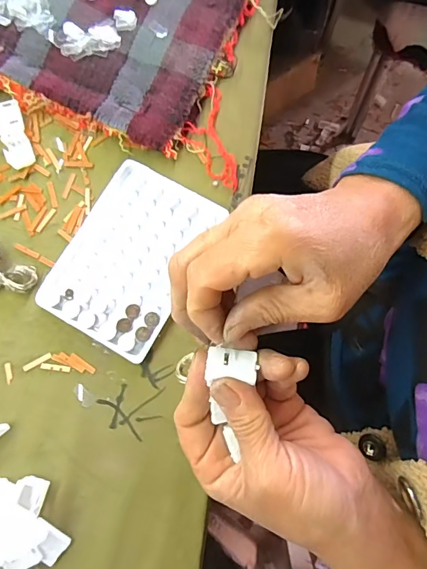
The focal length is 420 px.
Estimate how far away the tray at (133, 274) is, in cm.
31.7
